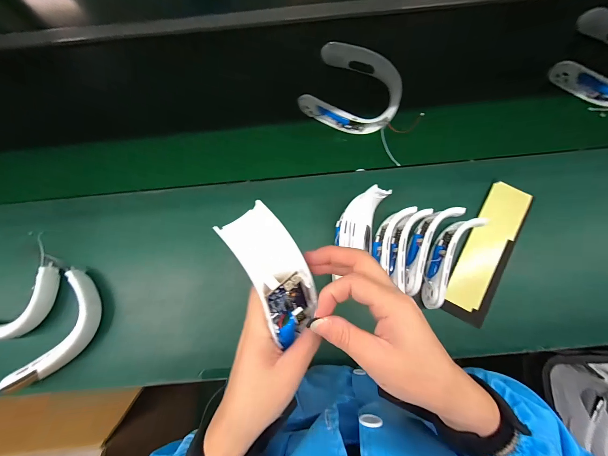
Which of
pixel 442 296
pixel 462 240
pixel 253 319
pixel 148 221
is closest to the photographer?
pixel 253 319

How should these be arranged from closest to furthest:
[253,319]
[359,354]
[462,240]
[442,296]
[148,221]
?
[359,354] → [253,319] → [442,296] → [462,240] → [148,221]

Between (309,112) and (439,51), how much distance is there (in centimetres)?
43.4

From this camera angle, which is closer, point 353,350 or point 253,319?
point 353,350

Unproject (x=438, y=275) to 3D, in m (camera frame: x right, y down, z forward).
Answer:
(0.253, 0.089, 0.498)

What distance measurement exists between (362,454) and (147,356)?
616 mm

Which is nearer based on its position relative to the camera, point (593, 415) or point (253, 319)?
point (253, 319)

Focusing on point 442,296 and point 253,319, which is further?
point 442,296

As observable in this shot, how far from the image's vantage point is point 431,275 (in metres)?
0.522

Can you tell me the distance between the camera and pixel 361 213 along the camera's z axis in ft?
1.708

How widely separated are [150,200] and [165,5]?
110.8 centimetres

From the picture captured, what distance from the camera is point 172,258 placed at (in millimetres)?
695

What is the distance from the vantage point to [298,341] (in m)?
0.221

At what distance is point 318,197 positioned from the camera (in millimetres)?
901

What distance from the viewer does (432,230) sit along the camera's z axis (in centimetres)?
50.5

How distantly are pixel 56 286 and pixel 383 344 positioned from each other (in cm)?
66.4

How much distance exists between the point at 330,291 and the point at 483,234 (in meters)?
0.539

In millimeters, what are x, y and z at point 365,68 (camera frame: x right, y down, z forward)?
(141, -366, 612)

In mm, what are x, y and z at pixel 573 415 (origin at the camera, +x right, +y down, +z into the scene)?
(804, 563, 791)

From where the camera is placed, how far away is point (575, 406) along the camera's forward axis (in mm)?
799

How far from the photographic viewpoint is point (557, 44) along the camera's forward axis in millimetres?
615

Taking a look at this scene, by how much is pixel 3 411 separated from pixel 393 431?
696 millimetres

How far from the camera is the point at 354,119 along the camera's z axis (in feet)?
1.840
